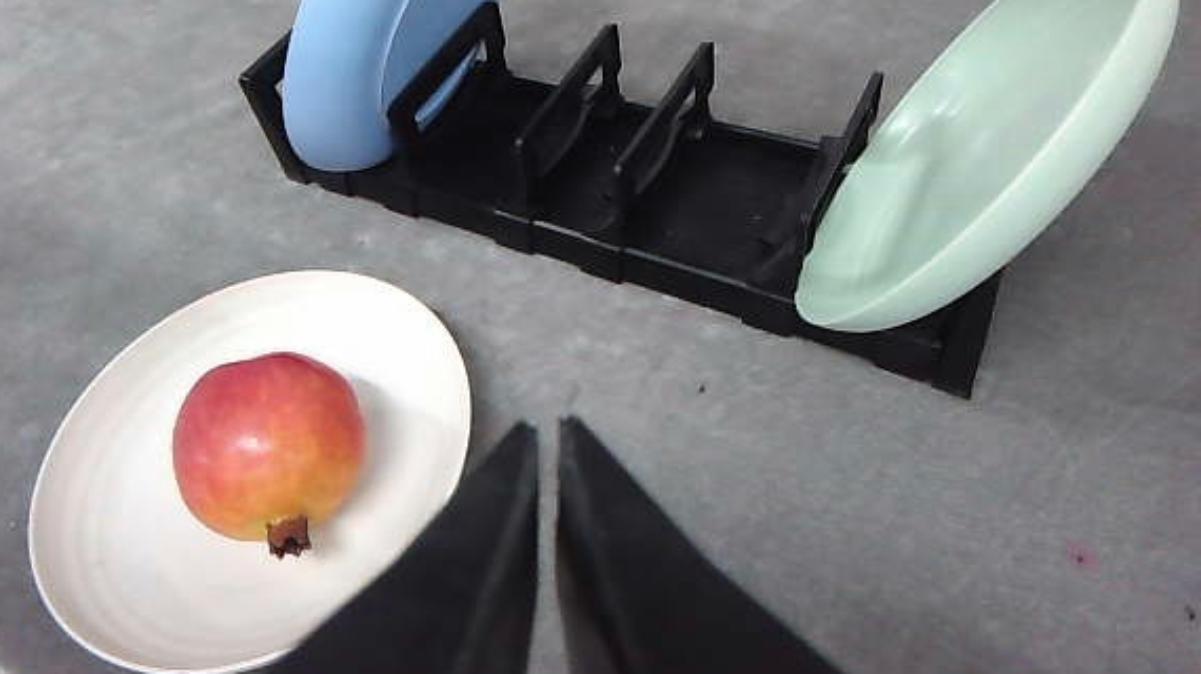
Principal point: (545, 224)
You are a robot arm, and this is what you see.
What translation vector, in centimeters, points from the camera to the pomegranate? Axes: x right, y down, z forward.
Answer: (-10.9, 8.9, 38.2)
